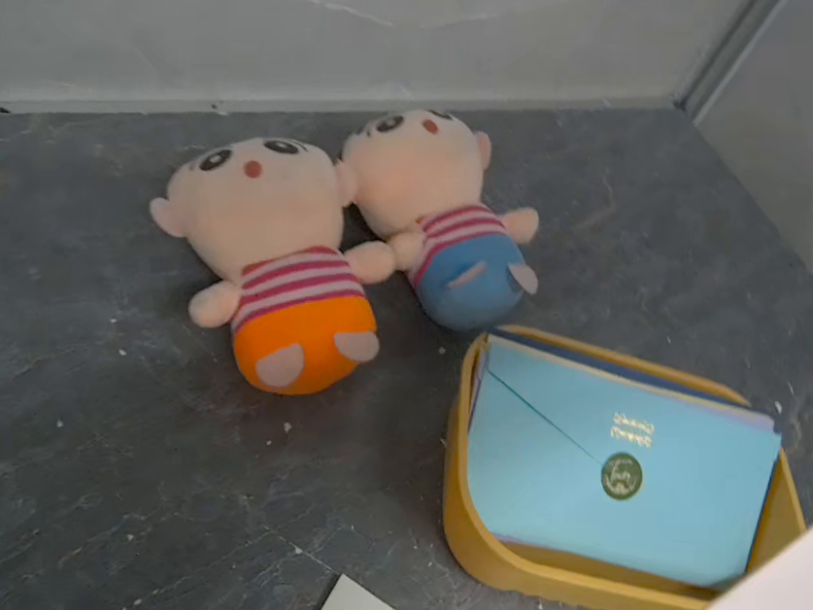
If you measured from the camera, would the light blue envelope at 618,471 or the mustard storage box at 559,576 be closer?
mustard storage box

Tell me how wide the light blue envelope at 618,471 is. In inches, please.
4.5

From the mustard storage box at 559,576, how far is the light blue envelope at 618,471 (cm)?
9.4

